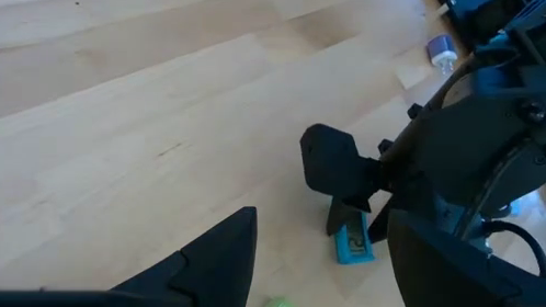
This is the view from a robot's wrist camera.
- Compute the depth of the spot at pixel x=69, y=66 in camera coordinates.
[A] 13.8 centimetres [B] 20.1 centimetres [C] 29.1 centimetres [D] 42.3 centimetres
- [C] 29.1 centimetres
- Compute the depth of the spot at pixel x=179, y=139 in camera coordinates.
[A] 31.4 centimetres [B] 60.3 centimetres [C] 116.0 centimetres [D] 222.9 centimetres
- [A] 31.4 centimetres
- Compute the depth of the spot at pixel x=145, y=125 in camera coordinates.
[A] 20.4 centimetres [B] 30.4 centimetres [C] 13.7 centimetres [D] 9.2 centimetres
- [B] 30.4 centimetres
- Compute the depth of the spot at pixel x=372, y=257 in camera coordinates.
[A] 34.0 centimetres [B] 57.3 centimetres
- [A] 34.0 centimetres
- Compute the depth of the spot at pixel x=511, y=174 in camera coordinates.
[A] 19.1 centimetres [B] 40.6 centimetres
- [A] 19.1 centimetres
